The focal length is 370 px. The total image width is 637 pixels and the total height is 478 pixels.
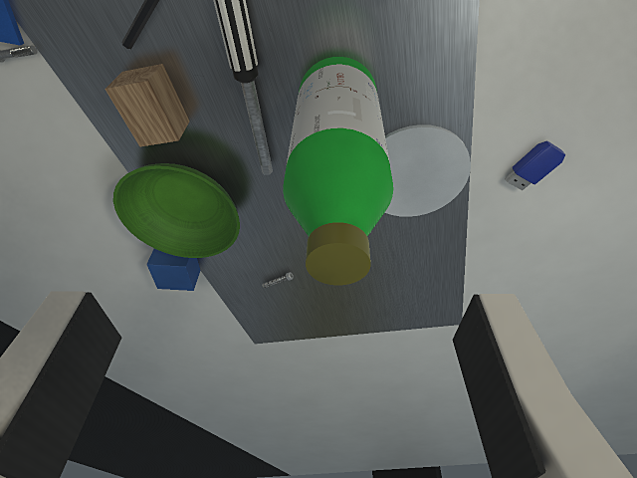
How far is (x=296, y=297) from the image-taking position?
485 mm

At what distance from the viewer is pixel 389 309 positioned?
49.7 centimetres

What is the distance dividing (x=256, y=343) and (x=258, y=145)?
36.4 centimetres

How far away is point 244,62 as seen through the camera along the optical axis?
0.839ft

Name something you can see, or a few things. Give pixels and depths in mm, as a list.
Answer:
- coaster (425, 168): 330 mm
- bottle (337, 168): 181 mm
- bolt (17, 52): 269 mm
- bowl (176, 210): 377 mm
- screwdriver (244, 67): 258 mm
- block (148, 105): 267 mm

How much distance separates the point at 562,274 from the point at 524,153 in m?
0.196

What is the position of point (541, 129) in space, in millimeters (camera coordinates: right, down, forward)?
(185, -90, 306)

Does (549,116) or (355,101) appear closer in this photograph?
(355,101)

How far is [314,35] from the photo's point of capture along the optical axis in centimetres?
25.9

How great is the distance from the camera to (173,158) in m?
0.336

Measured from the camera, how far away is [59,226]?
40.8cm

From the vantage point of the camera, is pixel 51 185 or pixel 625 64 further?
pixel 51 185

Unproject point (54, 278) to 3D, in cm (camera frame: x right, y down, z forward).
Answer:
(-34.2, 5.1, 47.7)

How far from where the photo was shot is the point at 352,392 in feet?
2.320

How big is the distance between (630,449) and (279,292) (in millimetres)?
1010

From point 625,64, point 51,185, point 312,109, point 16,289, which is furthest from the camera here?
point 16,289

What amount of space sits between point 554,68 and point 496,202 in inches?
5.05

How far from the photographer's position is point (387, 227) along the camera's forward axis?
15.31 inches
